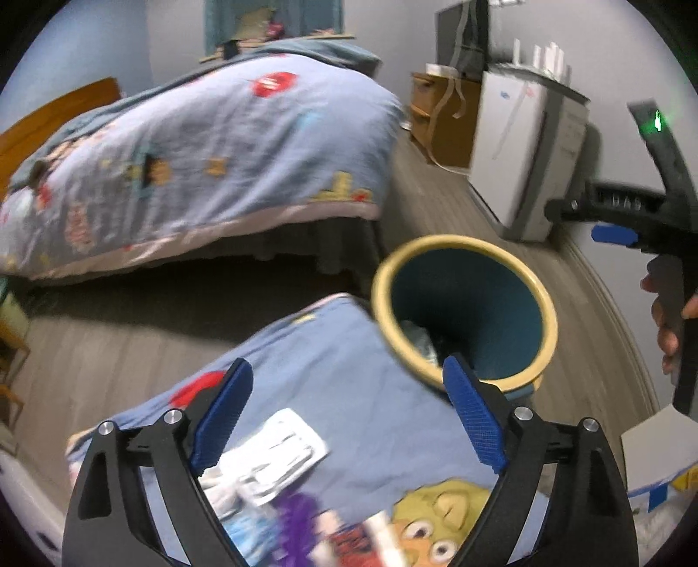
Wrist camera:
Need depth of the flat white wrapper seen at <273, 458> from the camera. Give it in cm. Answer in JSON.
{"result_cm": 21.4}

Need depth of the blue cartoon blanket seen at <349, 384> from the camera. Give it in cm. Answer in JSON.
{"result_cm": 28.0}

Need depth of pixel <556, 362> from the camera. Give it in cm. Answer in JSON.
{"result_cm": 51.5}

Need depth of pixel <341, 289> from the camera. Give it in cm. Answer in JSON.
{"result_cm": 69.0}

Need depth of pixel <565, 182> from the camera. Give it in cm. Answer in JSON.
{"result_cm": 64.4}

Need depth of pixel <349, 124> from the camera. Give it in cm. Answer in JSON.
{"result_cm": 30.9}

